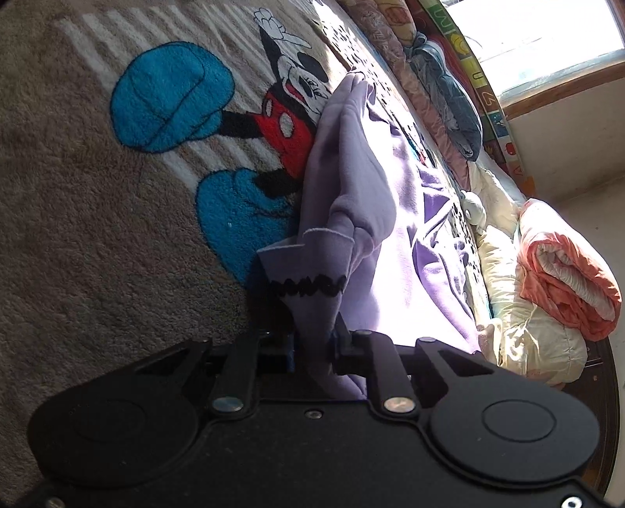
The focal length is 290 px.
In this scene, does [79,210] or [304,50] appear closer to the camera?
[79,210]

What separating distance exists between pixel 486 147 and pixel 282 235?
173.2 centimetres

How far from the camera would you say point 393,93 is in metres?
0.767

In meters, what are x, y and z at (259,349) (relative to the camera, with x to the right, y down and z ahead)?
(-0.018, 0.033, 0.094)

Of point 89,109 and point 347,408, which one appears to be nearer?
point 347,408

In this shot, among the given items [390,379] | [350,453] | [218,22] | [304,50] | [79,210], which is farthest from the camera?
[304,50]

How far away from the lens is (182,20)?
180 millimetres

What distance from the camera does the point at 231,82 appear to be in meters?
0.208

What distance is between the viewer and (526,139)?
4.370 ft

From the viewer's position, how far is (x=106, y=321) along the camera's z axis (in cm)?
9.8

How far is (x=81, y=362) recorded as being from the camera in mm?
83

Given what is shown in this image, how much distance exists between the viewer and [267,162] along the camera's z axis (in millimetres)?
213

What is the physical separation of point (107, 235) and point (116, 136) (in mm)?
57

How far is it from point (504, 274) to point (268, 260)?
1019 millimetres

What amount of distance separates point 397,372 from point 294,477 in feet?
0.143

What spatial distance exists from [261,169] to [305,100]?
0.491ft

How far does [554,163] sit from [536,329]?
133.0cm

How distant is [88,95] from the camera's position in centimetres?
10.8

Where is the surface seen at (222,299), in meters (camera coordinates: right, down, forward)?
(-0.049, 0.025, 0.150)

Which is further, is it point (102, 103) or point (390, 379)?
point (102, 103)

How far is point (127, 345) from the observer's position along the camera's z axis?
0.336 feet

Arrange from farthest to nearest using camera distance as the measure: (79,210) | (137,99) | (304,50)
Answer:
(304,50), (137,99), (79,210)

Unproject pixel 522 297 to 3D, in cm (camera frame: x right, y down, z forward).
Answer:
(70.7, 15.6, 79.8)
